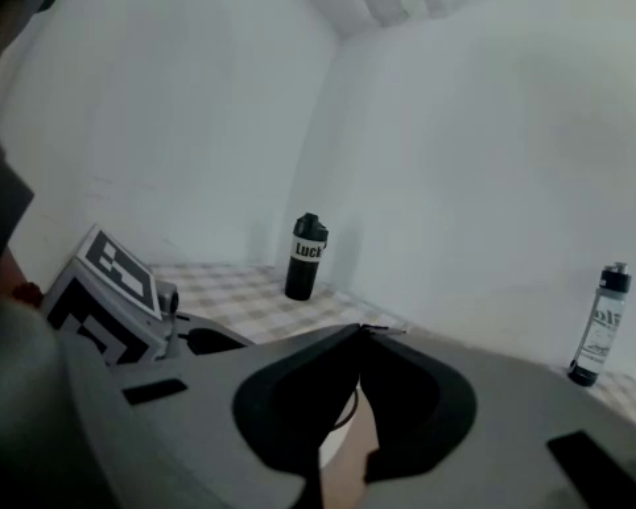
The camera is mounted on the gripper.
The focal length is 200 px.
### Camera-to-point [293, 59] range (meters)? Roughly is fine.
0.58 m

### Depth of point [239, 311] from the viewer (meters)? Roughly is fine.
0.40 m

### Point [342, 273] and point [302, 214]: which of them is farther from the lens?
Point [302, 214]

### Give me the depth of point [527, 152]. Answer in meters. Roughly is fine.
0.27 m

